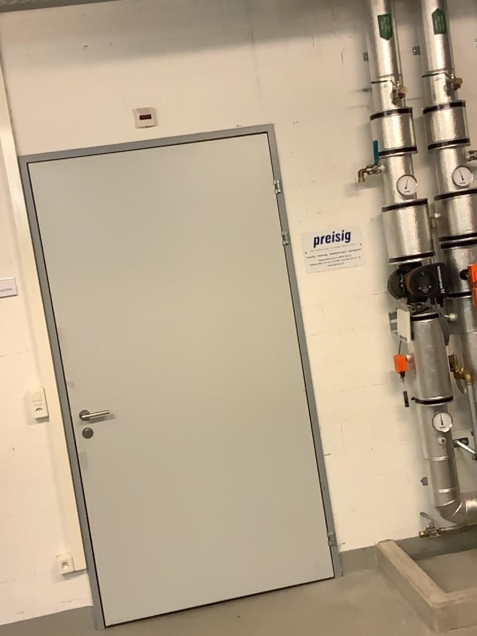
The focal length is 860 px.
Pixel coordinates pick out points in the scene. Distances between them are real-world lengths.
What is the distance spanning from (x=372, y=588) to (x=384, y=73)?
2.44 meters

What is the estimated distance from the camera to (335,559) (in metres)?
4.27

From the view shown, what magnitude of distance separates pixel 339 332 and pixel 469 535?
1216 millimetres

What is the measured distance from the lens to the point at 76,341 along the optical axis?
403 cm

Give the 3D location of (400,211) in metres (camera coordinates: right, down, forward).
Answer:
(0.76, -0.50, 4.00)

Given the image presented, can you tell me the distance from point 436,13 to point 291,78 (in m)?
0.80

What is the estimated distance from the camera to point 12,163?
13.0 ft

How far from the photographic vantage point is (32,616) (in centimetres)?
413

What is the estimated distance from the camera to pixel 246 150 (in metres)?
4.12

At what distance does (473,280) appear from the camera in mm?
4006

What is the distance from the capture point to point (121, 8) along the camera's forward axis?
4.01 m

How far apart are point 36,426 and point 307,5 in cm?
238

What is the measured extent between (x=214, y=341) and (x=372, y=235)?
932mm

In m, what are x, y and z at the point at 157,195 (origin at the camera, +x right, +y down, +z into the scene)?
(-0.38, -0.58, 4.06)

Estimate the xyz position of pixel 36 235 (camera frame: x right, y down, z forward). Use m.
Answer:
(-0.93, -0.38, 3.98)

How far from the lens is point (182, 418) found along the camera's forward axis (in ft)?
13.5

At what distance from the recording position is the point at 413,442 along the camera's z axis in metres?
4.30

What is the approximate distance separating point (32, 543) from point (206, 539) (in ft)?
2.68
